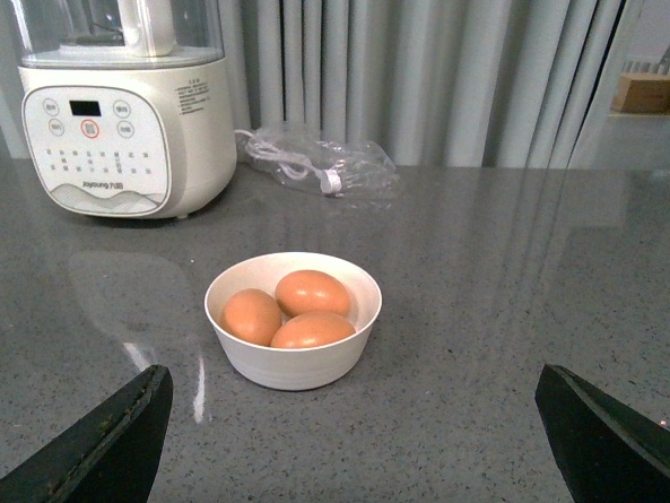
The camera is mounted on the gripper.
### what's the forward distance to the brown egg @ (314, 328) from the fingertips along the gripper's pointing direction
0.148m

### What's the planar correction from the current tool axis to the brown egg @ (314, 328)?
Left: 0.005m and down: 0.096m

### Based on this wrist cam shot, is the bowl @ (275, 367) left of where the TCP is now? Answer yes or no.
Yes

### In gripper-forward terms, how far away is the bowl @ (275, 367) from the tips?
0.128m

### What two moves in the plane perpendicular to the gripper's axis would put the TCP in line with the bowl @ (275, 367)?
Left: 0.029m and down: 0.111m

